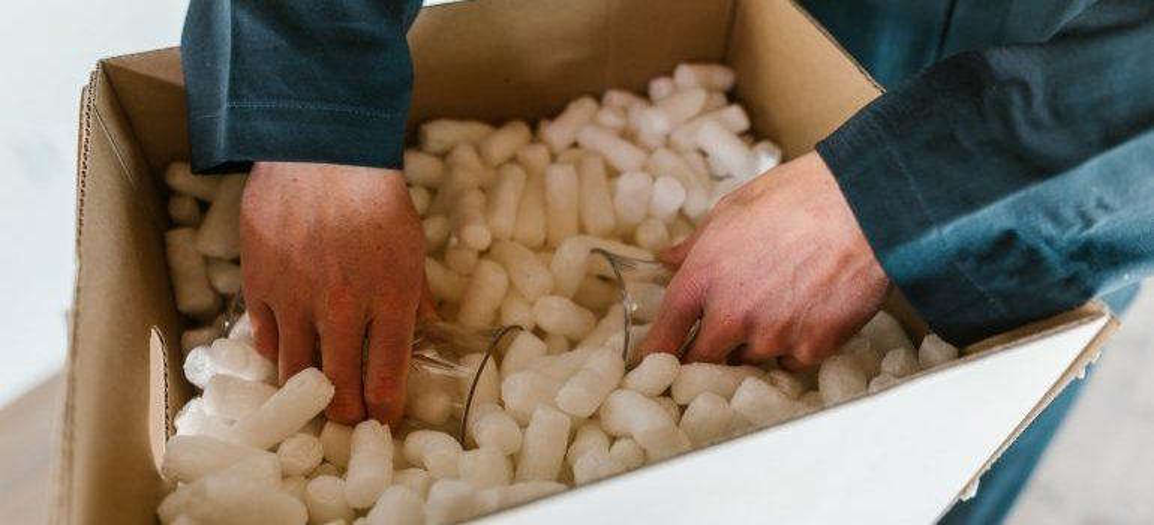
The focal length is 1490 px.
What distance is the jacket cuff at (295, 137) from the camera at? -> approximately 37.1 inches
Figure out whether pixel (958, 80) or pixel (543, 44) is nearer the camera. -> pixel (958, 80)
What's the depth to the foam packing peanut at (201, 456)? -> approximately 33.8 inches
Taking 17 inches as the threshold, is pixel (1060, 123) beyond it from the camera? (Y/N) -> Y
